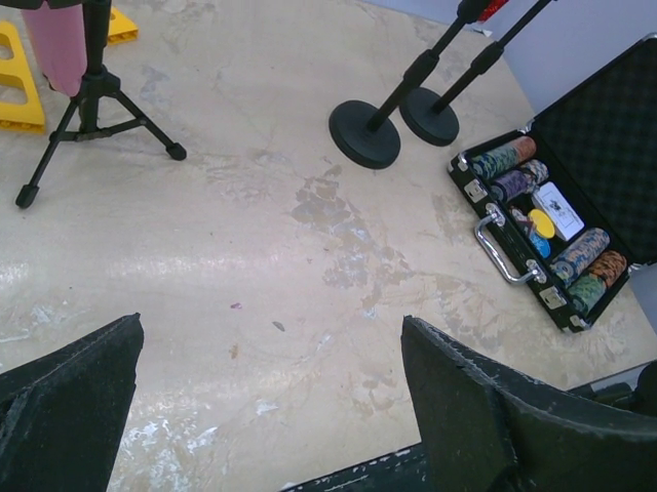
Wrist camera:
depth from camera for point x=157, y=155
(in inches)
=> 18 inches.
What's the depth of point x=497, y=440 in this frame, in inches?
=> 3 inches.
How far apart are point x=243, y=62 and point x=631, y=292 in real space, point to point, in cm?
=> 74 centimetres.
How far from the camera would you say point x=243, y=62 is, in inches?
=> 23 inches.
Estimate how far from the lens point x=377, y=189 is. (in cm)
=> 60 centimetres.
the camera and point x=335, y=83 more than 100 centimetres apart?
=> No.
